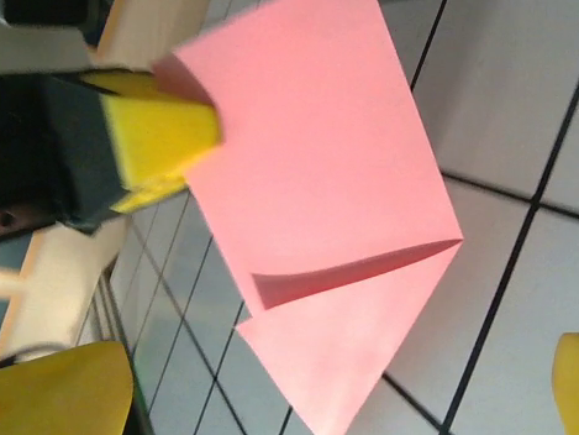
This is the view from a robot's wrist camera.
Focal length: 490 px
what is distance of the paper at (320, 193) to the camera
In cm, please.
17.5 cm.
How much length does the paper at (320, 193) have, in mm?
151 mm.
